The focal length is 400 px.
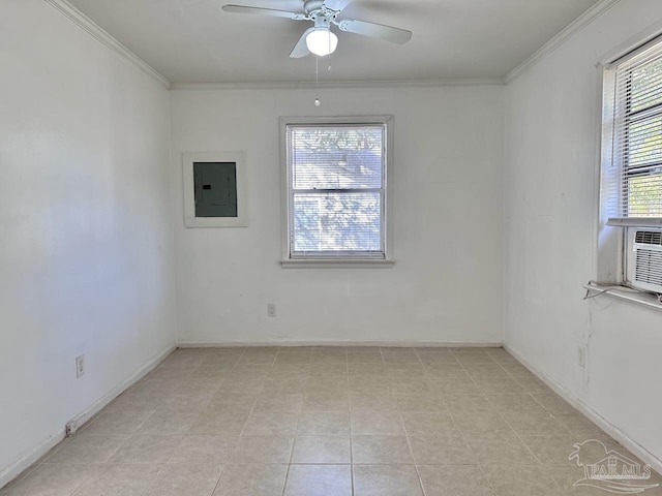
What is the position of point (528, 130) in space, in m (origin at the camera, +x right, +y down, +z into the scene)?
(1.56, -0.93, 3.12)

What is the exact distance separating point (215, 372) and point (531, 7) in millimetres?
3275

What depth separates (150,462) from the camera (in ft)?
6.47

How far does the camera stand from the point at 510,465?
192 centimetres

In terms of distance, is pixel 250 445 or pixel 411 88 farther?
pixel 411 88

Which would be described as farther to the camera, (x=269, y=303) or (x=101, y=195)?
(x=269, y=303)

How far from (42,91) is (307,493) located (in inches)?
93.7

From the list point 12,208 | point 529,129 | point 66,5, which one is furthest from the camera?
point 529,129

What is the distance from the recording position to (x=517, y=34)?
2.65 m

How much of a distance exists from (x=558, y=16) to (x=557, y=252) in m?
1.49

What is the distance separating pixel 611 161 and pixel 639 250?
1.70 ft

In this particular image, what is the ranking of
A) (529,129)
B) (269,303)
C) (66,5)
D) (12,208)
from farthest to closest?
(269,303), (529,129), (66,5), (12,208)

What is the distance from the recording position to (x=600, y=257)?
2289mm

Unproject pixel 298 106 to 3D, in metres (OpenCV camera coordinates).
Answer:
(-0.30, -1.28, 3.59)

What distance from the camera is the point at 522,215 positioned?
3236 millimetres

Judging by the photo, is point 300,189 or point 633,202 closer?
point 633,202

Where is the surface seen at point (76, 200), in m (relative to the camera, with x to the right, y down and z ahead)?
(-1.50, -0.28, 2.32)

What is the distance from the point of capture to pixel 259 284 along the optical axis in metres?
3.70

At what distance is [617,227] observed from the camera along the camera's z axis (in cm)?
223

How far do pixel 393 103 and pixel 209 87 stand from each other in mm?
1672

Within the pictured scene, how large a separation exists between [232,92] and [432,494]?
11.1ft

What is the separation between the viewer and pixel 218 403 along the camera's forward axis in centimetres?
260

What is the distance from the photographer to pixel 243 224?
3666 millimetres
